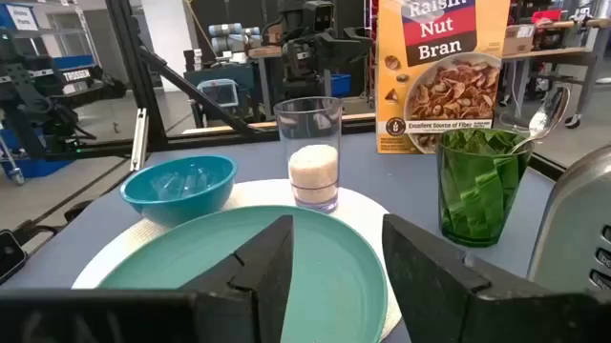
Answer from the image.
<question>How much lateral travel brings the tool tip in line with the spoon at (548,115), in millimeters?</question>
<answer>For the spoon at (548,115): 216 mm right.</answer>
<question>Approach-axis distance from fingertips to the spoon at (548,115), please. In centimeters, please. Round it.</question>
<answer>19 cm or so.</answer>
